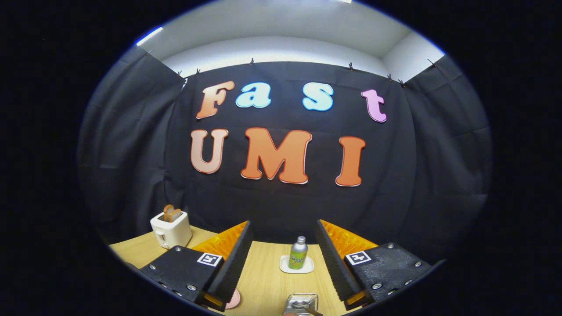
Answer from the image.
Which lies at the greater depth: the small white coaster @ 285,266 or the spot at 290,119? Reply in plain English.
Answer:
It would be the spot at 290,119.
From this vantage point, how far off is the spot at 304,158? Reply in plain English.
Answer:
I'd say 76.6cm.
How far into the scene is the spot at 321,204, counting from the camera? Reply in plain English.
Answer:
Estimated at 74.6cm.
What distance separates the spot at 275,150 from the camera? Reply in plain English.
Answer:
Roughly 77.7cm.
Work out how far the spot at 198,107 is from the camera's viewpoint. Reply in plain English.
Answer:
Its depth is about 85.1cm.
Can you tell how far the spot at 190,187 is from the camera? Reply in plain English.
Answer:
Roughly 84.4cm from the viewpoint.
